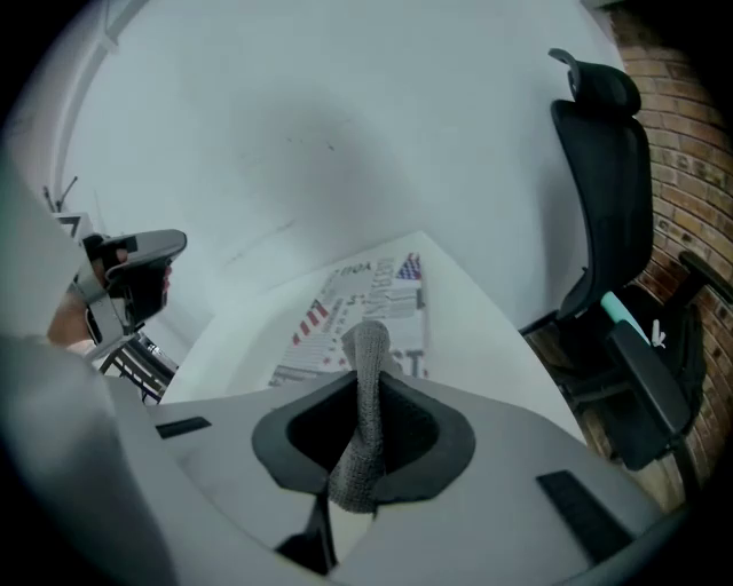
Input: Does the spot at pixel (428, 190) appear closer to the camera than the spot at pixel (289, 370) in this picture?
a: Yes b: No
Output: b: No
Input: Which of the spot at pixel (439, 148) and the spot at pixel (361, 313) is at the greater distance from the camera?
a: the spot at pixel (361, 313) b: the spot at pixel (439, 148)
Output: b: the spot at pixel (439, 148)
Input: The spot at pixel (331, 247) — depth?
a: 47 millimeters b: 208 millimeters c: 99 millimeters d: 438 millimeters
Output: d: 438 millimeters
Input: What depth does the camera see the spot at pixel (425, 232) at?
a: 182 millimeters b: 426 millimeters c: 278 millimeters
Output: b: 426 millimeters
Input: Estimate the camera's range to the spot at pixel (251, 314).
a: 234 millimeters b: 1410 millimeters c: 425 millimeters d: 775 millimeters
Output: c: 425 millimeters
